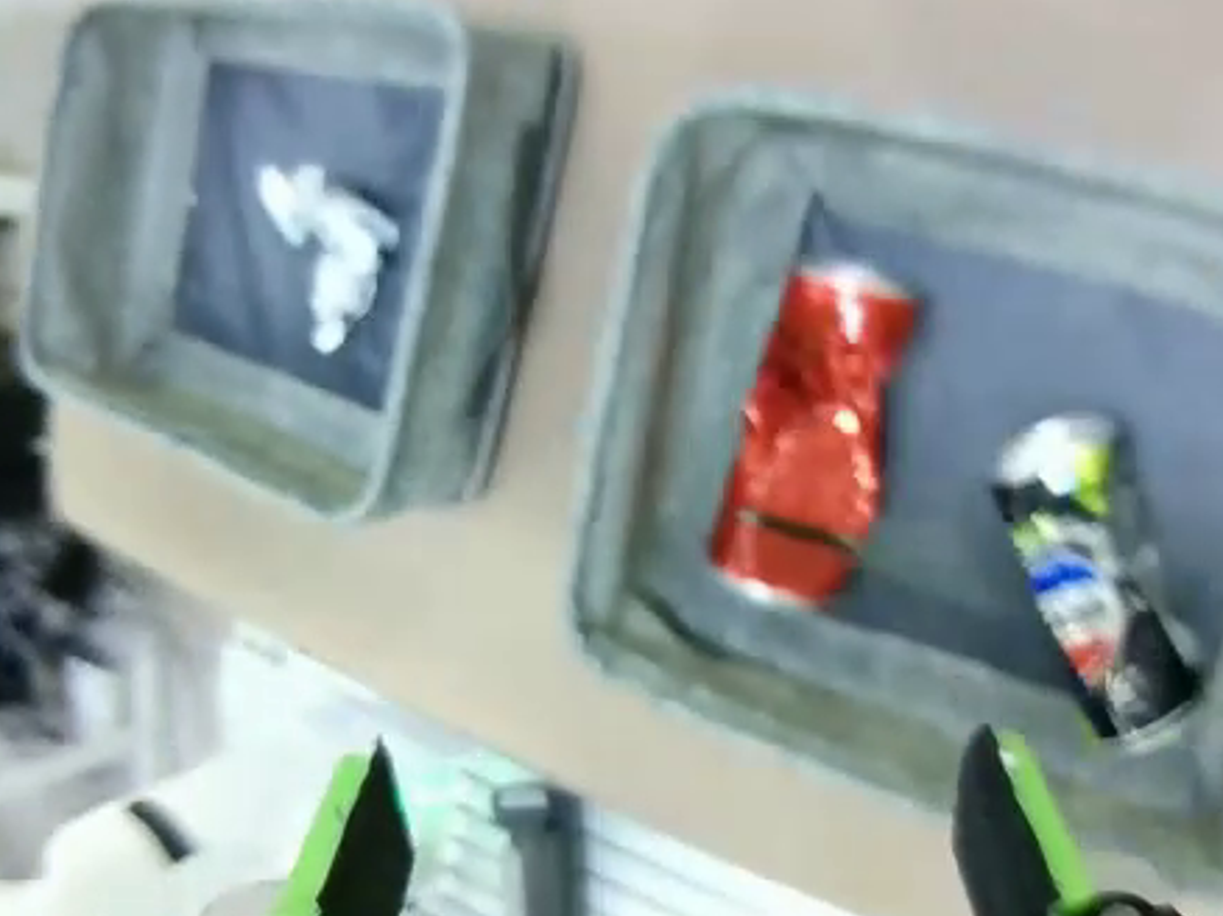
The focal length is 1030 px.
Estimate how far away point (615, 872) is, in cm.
67.1
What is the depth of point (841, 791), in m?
0.42
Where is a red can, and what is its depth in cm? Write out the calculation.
Pixel: (808, 476)
Opposite edges: (777, 598), (858, 267)
Apparent size = sqrt((858 - 777)^2 + (598 - 267)^2) = 341 px
Physical size ≈ 12.4 cm
Depth = focal length * physical size / apparent size = 1030 * 12.4 / 341 = 37.5 cm
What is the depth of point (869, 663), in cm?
40.4
